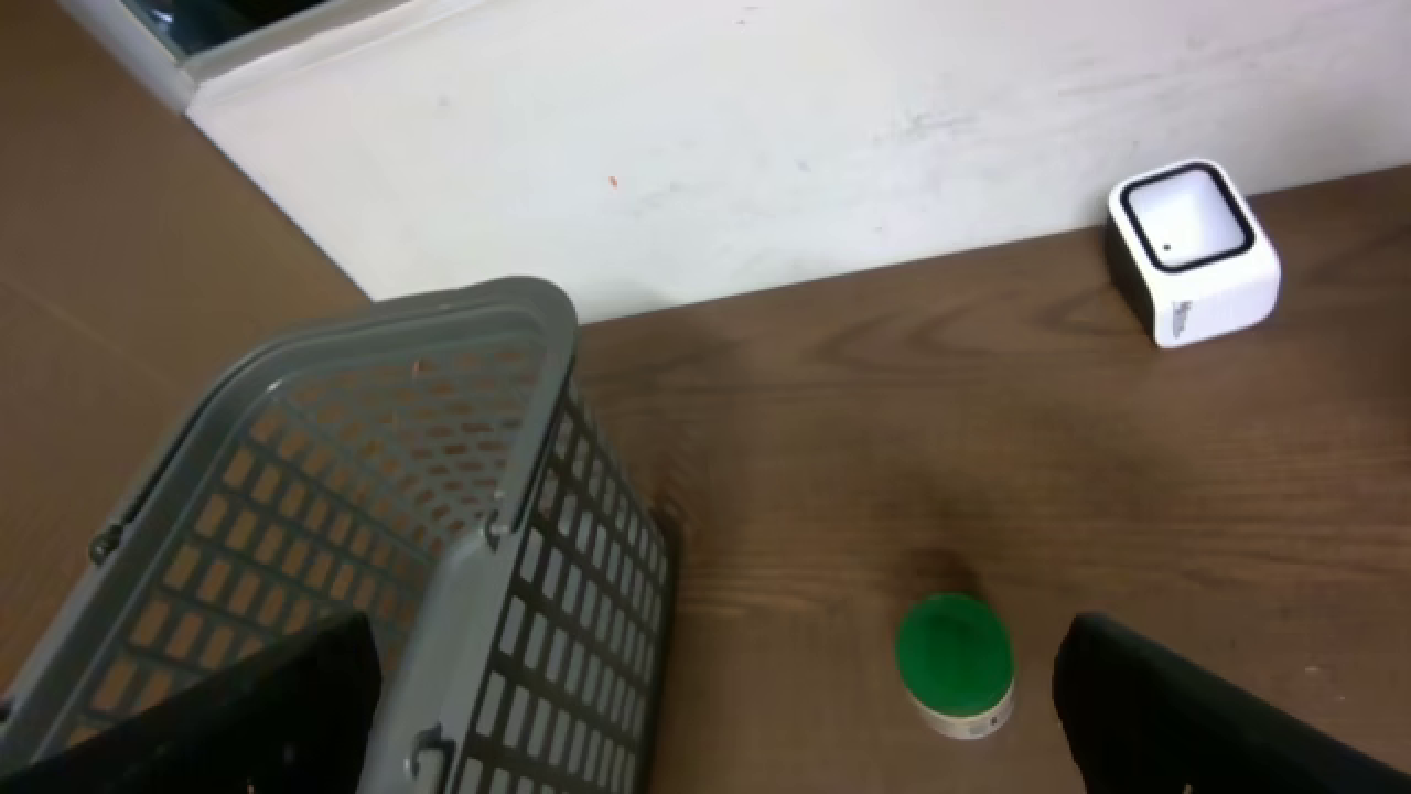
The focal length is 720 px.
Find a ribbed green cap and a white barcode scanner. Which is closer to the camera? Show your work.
Ribbed green cap: pixel (953, 638), depth ≈ 41.5 cm
White barcode scanner: pixel (1193, 261), depth ≈ 52.8 cm
Depths: 41.5 < 52.8
Closer to the camera: ribbed green cap
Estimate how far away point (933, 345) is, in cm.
64.4
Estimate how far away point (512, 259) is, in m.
0.77
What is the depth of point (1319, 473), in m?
0.47
